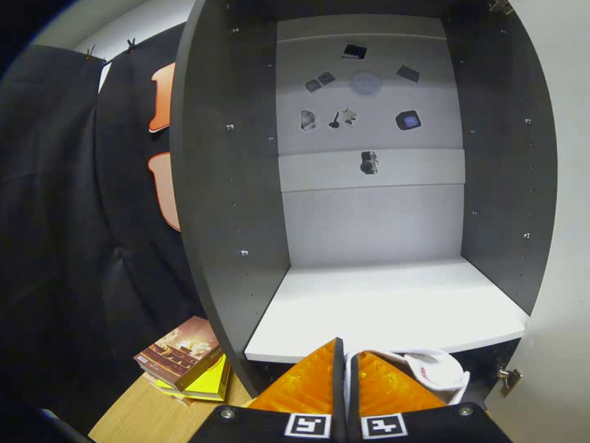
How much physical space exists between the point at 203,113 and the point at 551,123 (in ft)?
1.10

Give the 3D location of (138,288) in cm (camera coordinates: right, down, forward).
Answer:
(-58.9, 26.5, 84.4)

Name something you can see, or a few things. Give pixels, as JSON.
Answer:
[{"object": "pale wooden table", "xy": [147, 426]}, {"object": "white shoe", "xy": [437, 373]}]

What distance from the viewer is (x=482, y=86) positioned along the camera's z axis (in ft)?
0.93

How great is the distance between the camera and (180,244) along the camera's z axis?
2.634ft

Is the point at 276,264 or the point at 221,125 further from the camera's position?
the point at 276,264

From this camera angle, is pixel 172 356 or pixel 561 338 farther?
pixel 172 356

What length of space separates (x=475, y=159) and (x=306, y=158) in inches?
11.48

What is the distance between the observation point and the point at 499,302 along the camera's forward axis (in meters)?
0.27

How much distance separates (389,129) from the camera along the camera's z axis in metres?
0.43

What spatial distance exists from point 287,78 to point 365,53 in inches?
6.29

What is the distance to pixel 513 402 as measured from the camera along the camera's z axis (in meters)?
0.17

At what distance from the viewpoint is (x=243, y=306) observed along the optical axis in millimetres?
284

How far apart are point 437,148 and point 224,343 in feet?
1.54

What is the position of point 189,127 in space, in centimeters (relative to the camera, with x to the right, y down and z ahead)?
(-9.3, -9.0, 20.4)

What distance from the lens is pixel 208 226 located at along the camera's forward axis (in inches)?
9.28

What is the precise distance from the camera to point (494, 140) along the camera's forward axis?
290mm

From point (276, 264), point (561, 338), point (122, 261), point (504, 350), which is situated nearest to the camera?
point (561, 338)
